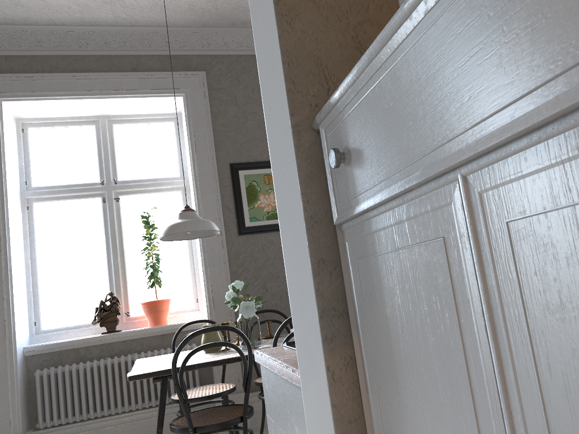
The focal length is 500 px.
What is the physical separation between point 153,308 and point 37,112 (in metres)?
1.88

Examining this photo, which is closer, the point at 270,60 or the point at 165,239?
the point at 270,60

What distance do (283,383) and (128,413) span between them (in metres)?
3.07

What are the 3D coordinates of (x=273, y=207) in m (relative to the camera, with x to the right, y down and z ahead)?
(-0.32, -0.08, 4.26)

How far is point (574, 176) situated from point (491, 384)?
0.66 ft

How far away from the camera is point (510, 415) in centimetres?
41

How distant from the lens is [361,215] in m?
0.67

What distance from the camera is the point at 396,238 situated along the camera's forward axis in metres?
0.58

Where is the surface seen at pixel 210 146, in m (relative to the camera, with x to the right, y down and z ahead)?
(-0.84, -0.59, 4.18)

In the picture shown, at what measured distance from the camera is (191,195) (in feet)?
14.1

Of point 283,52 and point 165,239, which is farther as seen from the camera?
point 165,239

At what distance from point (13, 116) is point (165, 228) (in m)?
2.11

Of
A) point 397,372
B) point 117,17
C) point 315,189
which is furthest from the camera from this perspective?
point 117,17

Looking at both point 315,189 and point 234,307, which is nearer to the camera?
point 315,189

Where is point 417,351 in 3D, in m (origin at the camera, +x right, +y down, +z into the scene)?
(0.12, 0.15, 0.55)

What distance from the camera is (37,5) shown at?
360 cm

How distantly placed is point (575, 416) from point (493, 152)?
0.20 m

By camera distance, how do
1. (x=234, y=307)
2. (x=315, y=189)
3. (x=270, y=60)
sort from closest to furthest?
(x=315, y=189) < (x=270, y=60) < (x=234, y=307)

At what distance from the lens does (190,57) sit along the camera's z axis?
4.29 meters

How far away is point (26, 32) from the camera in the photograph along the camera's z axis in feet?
12.7

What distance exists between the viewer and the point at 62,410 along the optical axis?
12.1 feet

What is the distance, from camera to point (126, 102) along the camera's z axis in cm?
417

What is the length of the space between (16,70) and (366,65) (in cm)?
418
